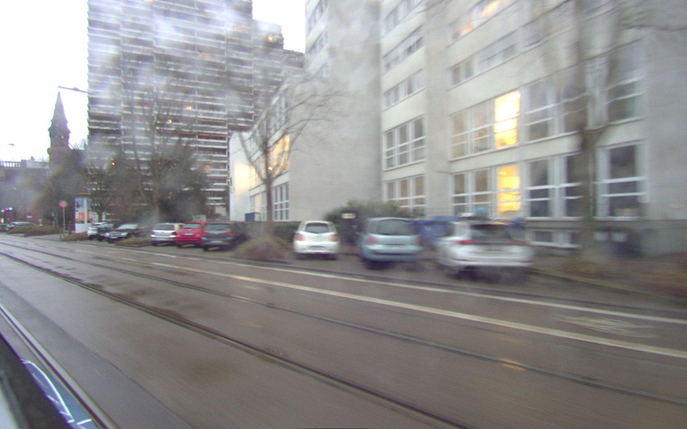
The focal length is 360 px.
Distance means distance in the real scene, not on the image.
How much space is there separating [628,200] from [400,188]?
13.7 m

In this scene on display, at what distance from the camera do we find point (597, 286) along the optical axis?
7574mm

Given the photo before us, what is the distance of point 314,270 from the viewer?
1101 cm

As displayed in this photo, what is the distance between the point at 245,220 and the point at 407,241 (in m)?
27.1

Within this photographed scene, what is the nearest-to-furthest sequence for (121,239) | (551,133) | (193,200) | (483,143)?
(551,133)
(483,143)
(121,239)
(193,200)

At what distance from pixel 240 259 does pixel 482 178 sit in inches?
690

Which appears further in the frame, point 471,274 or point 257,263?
point 257,263

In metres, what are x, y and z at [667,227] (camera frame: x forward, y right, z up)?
(13.08, 12.06, -0.51)

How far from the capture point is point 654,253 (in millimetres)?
13082

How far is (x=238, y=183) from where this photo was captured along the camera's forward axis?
140 feet

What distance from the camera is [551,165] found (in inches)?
654

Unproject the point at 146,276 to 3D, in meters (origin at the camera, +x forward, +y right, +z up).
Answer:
(9.74, -5.22, -1.68)

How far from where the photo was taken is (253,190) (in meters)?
40.1

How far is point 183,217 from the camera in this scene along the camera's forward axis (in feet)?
107

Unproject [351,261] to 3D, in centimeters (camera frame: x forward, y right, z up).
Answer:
(1349, 49, -177)

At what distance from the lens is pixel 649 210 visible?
12995mm

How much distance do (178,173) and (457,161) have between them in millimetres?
24171

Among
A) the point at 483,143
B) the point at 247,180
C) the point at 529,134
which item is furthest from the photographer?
the point at 247,180

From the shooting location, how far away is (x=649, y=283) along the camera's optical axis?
22.9 ft

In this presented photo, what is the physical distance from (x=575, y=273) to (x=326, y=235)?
26.4 feet

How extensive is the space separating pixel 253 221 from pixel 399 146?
14310 mm

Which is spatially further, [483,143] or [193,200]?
[193,200]

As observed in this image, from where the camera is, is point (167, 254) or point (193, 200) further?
point (193, 200)
